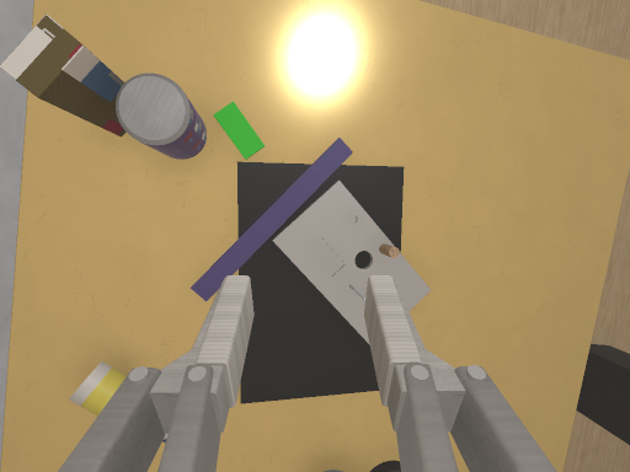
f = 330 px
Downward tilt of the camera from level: 78°
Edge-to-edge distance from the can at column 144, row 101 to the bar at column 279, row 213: 114 millimetres
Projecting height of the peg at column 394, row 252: 35 millimetres
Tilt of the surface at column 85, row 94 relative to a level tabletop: 90°
